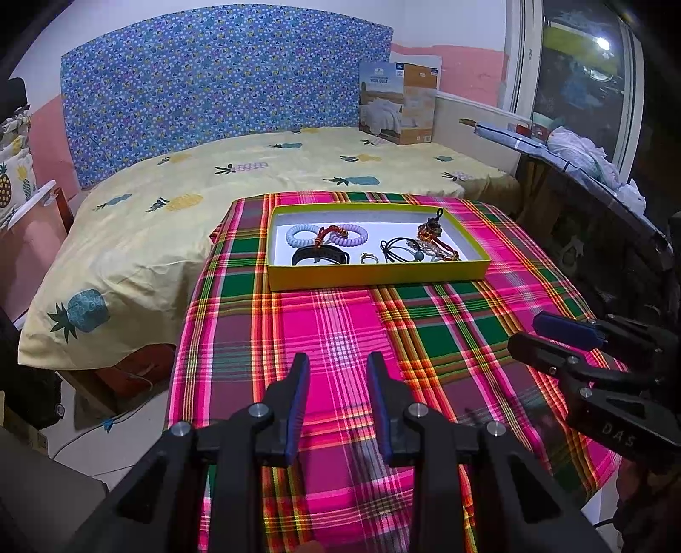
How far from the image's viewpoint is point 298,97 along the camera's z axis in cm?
117.5

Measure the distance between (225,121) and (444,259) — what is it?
133.1 cm

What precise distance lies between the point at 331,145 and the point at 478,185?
0.699 m

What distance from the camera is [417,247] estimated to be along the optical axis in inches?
13.85

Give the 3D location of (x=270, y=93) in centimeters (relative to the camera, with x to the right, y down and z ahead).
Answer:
(-36.0, -107.3, 107.8)

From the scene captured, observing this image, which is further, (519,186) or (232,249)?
(519,186)

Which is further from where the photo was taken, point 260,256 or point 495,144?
point 495,144

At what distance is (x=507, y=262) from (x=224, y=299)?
0.410 m

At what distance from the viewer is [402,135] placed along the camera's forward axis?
4.151ft

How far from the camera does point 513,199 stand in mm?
1012

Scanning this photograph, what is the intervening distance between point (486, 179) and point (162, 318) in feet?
4.108

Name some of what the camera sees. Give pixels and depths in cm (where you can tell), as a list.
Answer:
- pineapple-print sheet [192,204]: 59.3 cm
- black band [322,253]
- bead [419,256]
- blue floral headboard [213,81]
- orange beaded charm [434,238]: 35.9 cm
- plaid-covered table [332,340]: 23.6 cm

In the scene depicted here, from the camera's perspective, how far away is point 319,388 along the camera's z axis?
0.201 m

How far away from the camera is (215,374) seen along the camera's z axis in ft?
0.650

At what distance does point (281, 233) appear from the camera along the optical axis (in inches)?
14.32

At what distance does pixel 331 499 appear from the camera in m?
0.135

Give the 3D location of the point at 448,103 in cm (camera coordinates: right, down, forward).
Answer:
(66.8, -113.0, 116.0)

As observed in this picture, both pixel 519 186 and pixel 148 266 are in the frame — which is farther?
pixel 519 186
